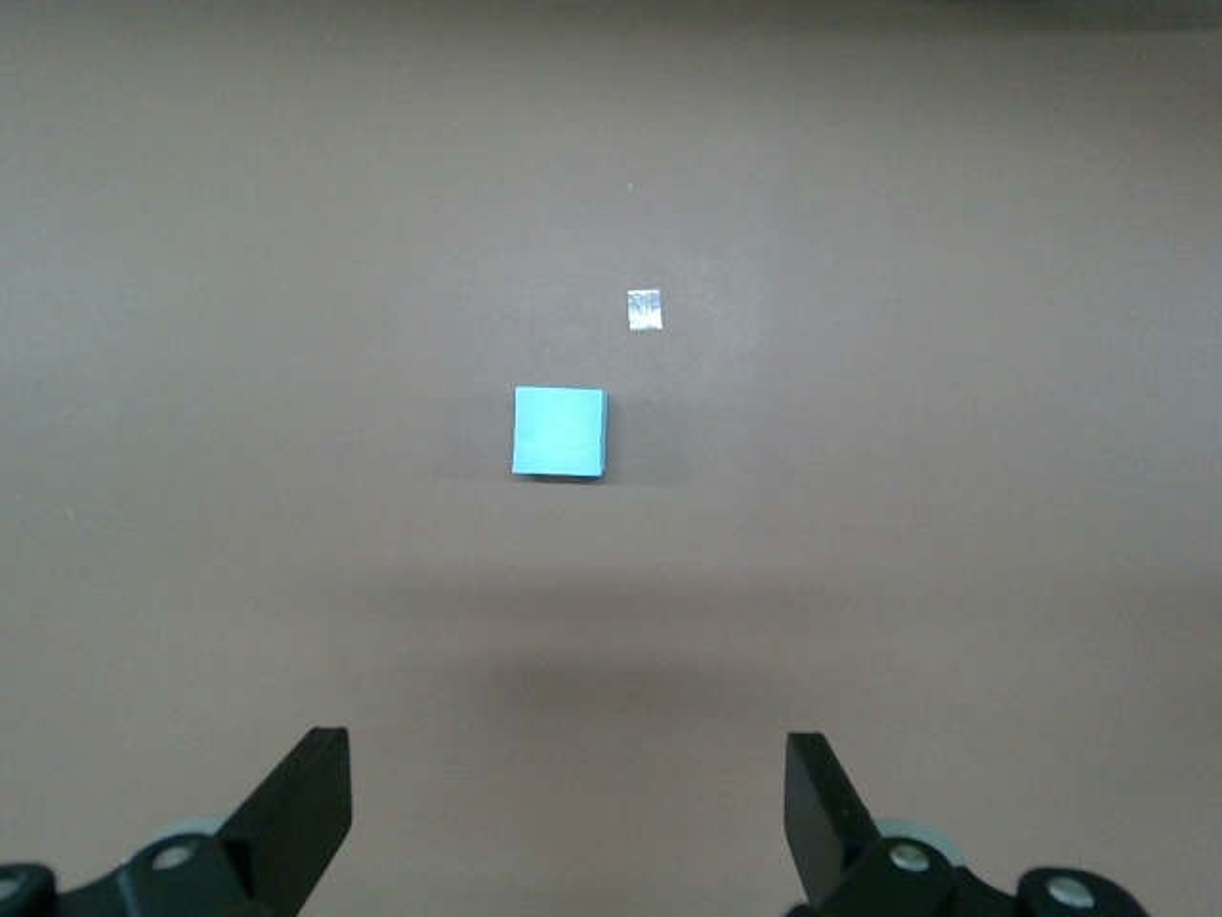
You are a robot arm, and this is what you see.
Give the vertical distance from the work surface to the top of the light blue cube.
5.7 centimeters.
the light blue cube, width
6.3 centimeters.
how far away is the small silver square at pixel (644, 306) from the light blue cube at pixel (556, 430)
12.7 centimeters.
